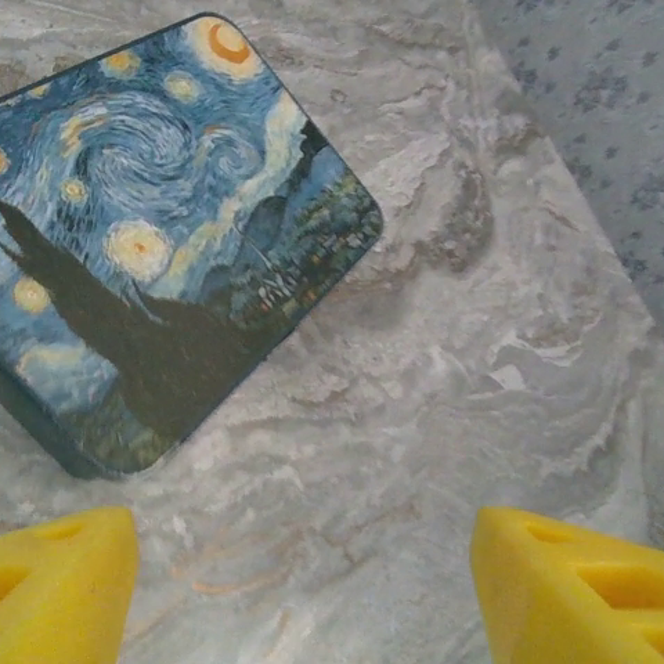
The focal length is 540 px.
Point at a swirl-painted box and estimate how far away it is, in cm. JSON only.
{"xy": [112, 234], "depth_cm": 19.0}
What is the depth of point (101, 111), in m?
0.200
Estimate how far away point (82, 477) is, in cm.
22.8
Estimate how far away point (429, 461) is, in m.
0.333
